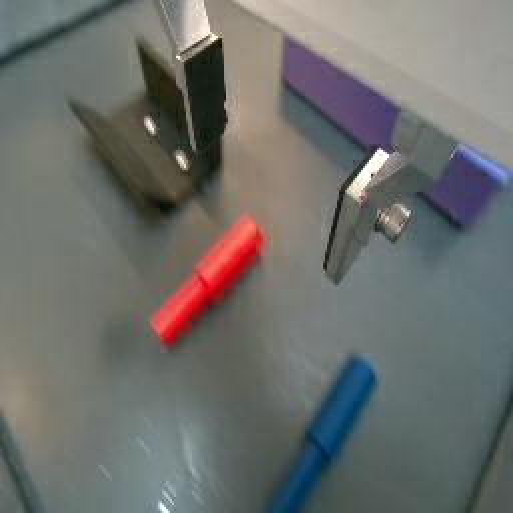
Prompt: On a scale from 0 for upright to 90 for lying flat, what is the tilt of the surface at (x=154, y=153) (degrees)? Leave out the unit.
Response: 89

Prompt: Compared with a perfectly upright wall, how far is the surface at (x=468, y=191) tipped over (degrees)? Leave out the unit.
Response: 1

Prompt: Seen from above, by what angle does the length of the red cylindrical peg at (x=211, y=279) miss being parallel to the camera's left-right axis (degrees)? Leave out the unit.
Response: 44

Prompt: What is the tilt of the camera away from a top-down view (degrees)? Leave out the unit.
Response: 32

